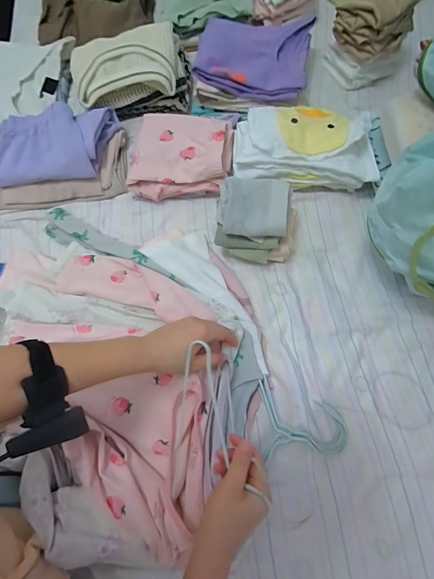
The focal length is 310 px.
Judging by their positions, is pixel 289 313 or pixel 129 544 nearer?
pixel 129 544

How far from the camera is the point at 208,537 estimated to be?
311mm

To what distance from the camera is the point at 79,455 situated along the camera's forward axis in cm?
40.4

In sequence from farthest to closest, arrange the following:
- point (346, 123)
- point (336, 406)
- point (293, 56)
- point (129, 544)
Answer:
point (293, 56), point (346, 123), point (336, 406), point (129, 544)

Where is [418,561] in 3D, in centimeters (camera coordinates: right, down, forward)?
(26.3, 35.5, 40.5)

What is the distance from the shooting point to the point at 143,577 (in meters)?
0.380

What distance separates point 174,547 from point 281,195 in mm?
485

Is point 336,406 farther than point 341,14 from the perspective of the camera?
No

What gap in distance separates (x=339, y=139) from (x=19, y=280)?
58.7 centimetres

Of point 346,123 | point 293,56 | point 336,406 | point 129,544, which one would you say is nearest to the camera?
point 129,544

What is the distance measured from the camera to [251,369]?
0.459m

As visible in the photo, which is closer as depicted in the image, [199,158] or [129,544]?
[129,544]

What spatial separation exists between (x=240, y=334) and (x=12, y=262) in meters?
0.437

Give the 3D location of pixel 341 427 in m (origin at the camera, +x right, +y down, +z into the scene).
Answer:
(0.177, 0.197, 0.441)

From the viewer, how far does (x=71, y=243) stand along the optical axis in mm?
557

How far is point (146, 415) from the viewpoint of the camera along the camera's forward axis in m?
0.451

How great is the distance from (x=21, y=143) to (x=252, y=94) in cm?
43.0

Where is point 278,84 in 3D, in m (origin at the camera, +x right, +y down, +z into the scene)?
(0.110, -0.365, 0.552)

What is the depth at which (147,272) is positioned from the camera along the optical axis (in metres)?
0.479

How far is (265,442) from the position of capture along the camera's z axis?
44.6cm

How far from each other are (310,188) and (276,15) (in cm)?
37.6

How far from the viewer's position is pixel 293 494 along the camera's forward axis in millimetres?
433

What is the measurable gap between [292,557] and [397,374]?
29.3cm
